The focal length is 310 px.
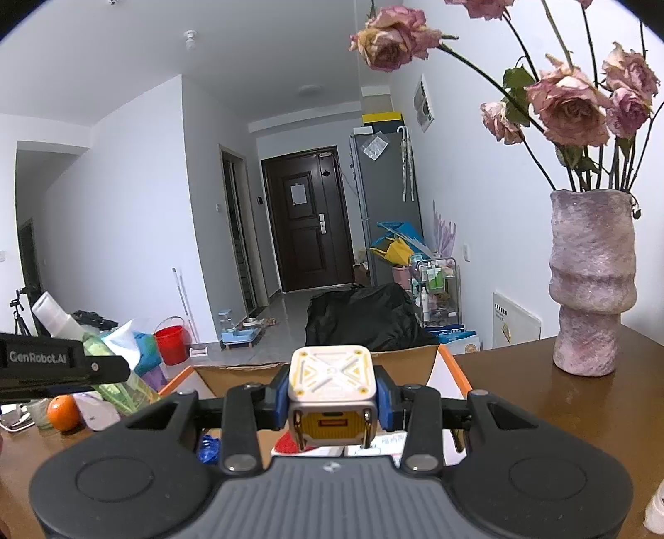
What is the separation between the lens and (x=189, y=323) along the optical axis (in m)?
2.63

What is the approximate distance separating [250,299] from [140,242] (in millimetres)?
1540

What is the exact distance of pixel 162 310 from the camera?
2610mm

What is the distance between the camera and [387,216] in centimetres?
274.2

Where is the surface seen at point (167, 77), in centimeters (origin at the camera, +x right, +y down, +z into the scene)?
(-156.5, -209.1, 202.5)

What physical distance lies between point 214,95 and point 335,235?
2.62 meters

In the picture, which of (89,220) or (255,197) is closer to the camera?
(89,220)

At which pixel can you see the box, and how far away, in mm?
(447, 360), 302 mm

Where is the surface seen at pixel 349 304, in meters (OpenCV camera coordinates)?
(0.076, 0.025, 1.440)

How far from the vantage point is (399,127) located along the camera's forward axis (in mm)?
2523

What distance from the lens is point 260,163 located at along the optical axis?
4.32m

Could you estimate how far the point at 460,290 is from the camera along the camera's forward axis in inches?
70.85

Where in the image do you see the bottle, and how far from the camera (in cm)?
[120,390], 16.8 cm

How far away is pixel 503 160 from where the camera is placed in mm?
938

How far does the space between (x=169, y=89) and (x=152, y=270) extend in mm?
1755

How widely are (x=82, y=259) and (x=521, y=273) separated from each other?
3793mm

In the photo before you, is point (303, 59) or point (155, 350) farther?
point (303, 59)

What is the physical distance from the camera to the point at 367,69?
255.4cm
